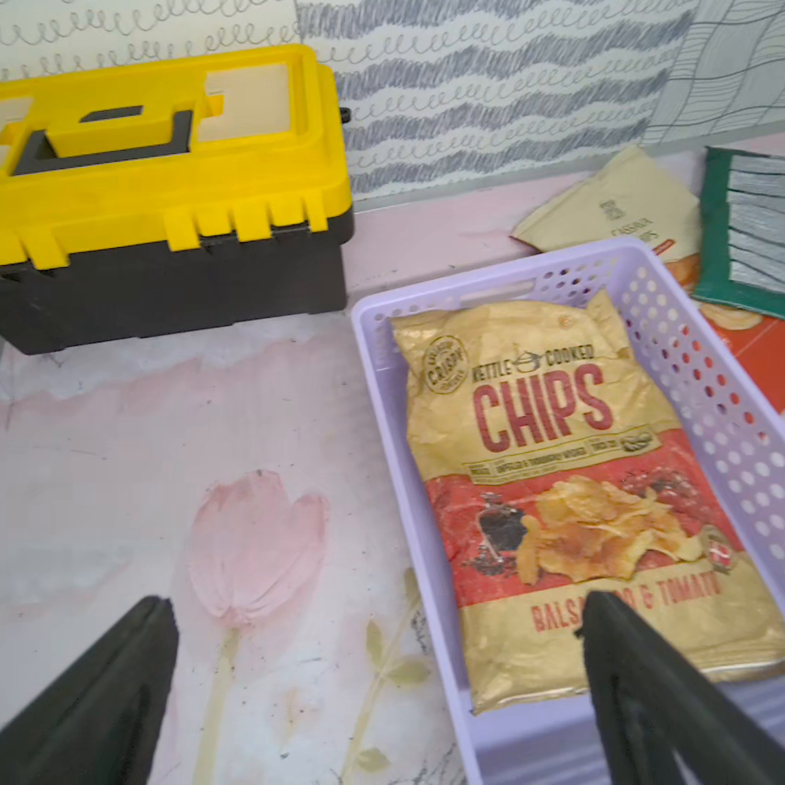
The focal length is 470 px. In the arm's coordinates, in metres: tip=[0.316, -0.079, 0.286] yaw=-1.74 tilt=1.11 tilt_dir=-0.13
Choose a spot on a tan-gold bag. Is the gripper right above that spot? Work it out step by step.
Tan-gold bag: at (571, 497)
Spot straight below the gripper: (408, 697)
Error right in the picture ≈ 0.117 m
Error up in the picture ≈ 0.104 m
Picture right, in the arm's axes = (cos(yaw), sin(yaw)) = (cos(-1.74), sin(-1.74)) = (-0.168, -0.986)
Picture up, in the arm's axes = (-sin(yaw), cos(yaw)) = (0.986, -0.168)
Move = error right × picture right + error up × picture up = 0.117 × (-0.168, -0.986) + 0.104 × (0.986, -0.168) = (0.083, -0.133) m
Target = tip + move = (0.316, -0.079) + (0.083, -0.133) = (0.399, -0.212) m
Distance to move = √(0.083² + (-0.133)²) = 0.157 m
Lined up (within 0.02 m)? 0.157 ≥ 0.02, so no
